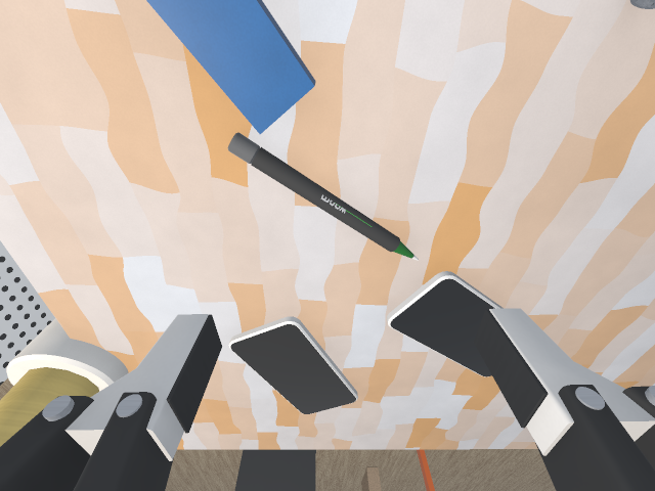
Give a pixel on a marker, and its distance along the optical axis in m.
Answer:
(315,193), 0.161 m

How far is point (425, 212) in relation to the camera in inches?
7.17

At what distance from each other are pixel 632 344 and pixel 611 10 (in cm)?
29.7

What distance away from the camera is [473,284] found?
21.9cm

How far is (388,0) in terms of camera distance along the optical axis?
0.123 metres

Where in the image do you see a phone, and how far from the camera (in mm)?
[445, 319], 229 mm

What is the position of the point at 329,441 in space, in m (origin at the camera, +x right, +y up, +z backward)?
(0.002, -0.265, -0.372)

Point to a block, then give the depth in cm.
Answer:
(241, 53), 10.3 cm

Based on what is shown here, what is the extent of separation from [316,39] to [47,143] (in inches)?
6.22

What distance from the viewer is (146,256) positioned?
197mm

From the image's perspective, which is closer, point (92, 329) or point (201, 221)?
point (201, 221)

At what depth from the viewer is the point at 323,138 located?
155 millimetres

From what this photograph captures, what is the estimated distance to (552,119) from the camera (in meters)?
0.152

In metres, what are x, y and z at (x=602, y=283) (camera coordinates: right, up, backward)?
(0.221, -0.031, -0.221)

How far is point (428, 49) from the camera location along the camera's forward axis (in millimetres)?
133

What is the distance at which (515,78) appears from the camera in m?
0.141

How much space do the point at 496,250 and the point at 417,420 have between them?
10.24 inches

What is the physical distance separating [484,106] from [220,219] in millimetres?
169

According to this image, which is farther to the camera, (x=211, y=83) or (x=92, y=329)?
(x=92, y=329)

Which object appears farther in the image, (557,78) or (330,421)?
(330,421)
